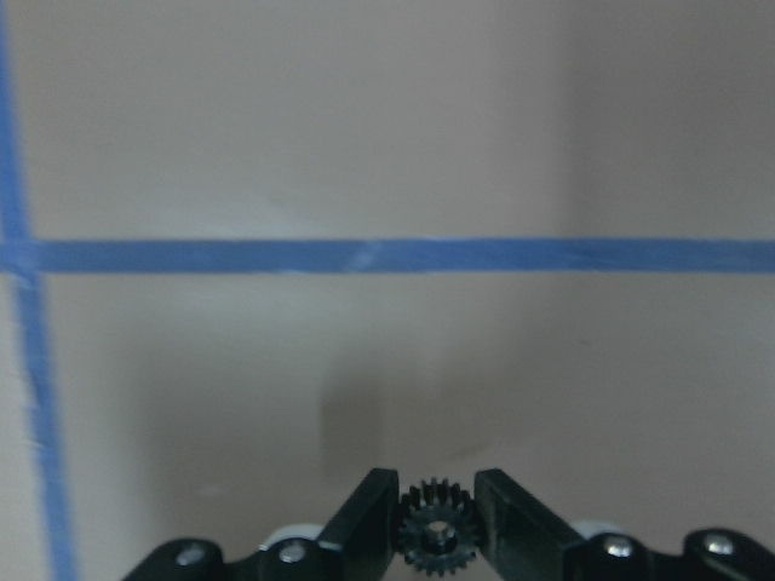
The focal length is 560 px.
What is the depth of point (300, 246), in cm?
17.0
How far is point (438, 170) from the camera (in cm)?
16.6
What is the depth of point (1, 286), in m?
0.172
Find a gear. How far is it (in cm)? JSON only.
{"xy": [437, 550], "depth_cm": 11.1}
